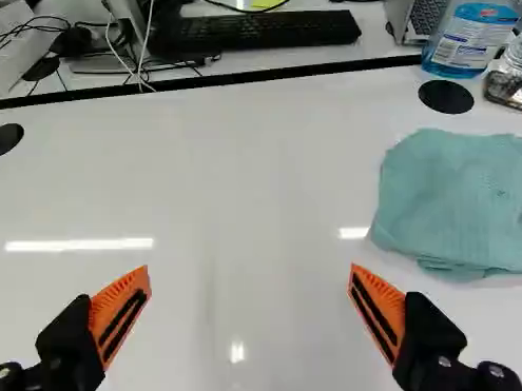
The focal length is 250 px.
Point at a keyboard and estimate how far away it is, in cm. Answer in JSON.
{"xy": [274, 30], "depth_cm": 52.5}
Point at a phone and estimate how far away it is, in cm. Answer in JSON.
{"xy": [518, 93], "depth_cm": 41.6}
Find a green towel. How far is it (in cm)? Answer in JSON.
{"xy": [460, 195], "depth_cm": 30.1}
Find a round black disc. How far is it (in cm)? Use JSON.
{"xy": [445, 96], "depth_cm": 43.9}
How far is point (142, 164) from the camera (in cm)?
42.0
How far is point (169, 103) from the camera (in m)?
0.490
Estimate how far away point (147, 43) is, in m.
0.525
